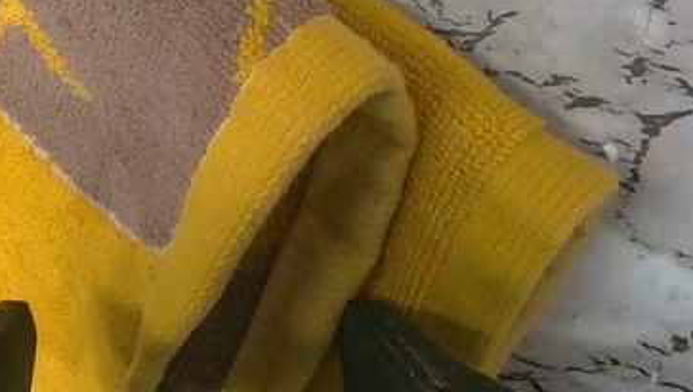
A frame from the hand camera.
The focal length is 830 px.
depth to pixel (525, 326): 5 inches
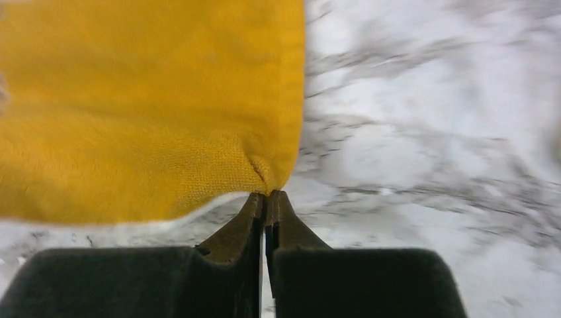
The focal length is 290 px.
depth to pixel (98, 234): 8 inches
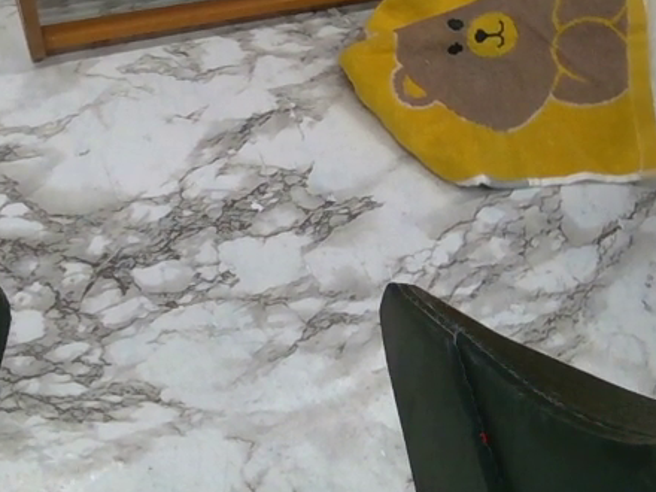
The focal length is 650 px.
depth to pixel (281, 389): 16 inches
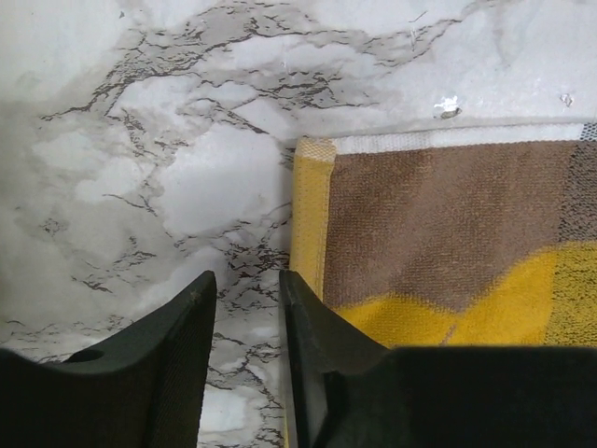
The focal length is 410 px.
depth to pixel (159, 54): 6 inches
